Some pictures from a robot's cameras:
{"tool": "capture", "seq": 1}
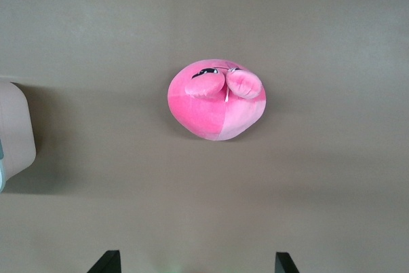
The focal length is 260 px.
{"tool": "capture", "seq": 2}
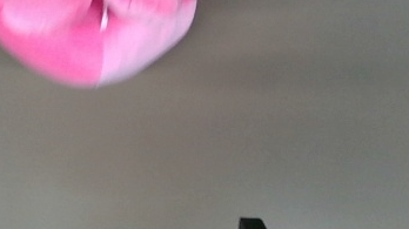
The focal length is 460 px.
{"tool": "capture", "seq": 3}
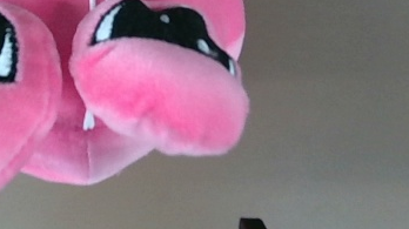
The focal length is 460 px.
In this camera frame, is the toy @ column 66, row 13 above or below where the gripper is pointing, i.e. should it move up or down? Up.
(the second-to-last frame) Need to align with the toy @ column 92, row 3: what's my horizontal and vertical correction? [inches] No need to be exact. 1 inch to the left and 3 inches up.
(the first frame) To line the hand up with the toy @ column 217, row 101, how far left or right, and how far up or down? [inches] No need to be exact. 0 inches to the right and 5 inches up.
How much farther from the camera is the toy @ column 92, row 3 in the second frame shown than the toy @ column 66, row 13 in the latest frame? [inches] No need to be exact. 6 inches.
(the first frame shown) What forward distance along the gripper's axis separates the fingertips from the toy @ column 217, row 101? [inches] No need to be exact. About 11 inches.
